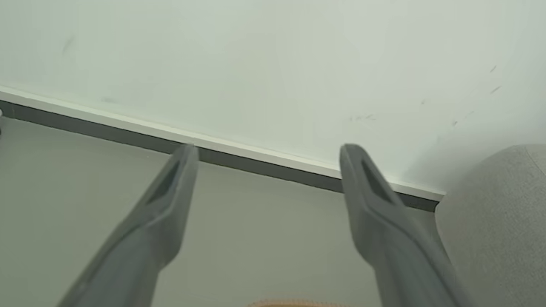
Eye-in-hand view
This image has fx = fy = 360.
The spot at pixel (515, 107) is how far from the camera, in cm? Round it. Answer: ~72 centimetres.
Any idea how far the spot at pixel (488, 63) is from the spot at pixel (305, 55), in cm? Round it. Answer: ~34 centimetres.
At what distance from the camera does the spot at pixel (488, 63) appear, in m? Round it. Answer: ~0.65 metres.
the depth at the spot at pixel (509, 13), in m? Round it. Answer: ~0.60 metres.
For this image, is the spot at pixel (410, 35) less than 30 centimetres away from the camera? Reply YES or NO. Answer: NO.
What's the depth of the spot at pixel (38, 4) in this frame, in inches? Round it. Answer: ~22 inches.
